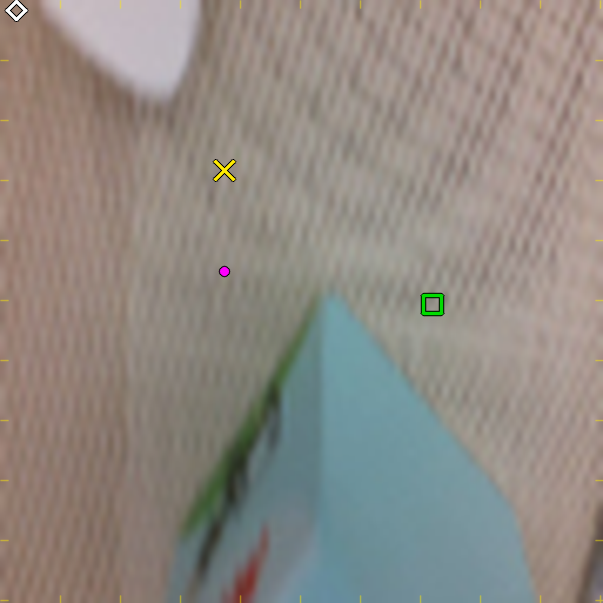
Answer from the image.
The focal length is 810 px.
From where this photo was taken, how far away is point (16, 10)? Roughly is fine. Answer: around 153mm
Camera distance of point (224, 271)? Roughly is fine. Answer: around 160mm
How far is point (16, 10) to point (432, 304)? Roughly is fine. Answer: around 89mm
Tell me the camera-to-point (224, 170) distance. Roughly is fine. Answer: around 156mm
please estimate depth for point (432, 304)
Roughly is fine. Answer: around 162mm
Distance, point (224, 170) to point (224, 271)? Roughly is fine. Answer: around 15mm
